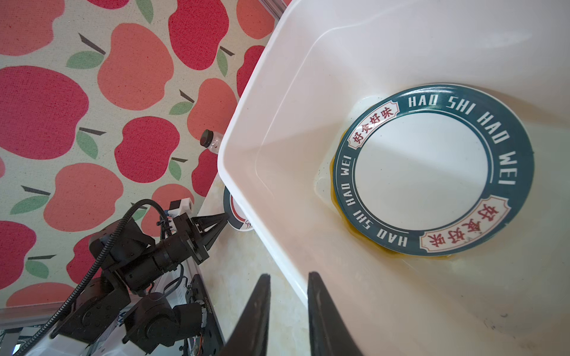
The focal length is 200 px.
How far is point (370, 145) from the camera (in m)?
0.270
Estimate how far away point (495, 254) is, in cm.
19.4
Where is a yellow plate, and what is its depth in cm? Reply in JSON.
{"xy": [349, 226], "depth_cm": 26.0}
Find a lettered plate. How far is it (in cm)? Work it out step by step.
Position in the image: (432, 172)
Edges: (408, 89), (458, 251)
Size in pixels = √((458 - 408)² + (251 - 89)²) = 170 px
Real size ≈ 17.0 cm
Distance = focal length × real size / size in pixels = 200 × 17.0 / 170 = 20.0 cm
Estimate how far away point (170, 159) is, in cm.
59.5
